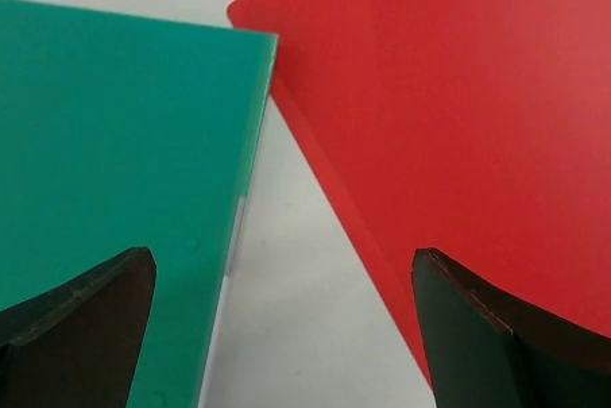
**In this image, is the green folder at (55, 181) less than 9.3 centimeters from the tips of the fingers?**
Nope.

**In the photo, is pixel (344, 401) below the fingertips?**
Yep.

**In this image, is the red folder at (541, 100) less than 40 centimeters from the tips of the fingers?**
Yep.

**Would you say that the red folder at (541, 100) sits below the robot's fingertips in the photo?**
Nope.

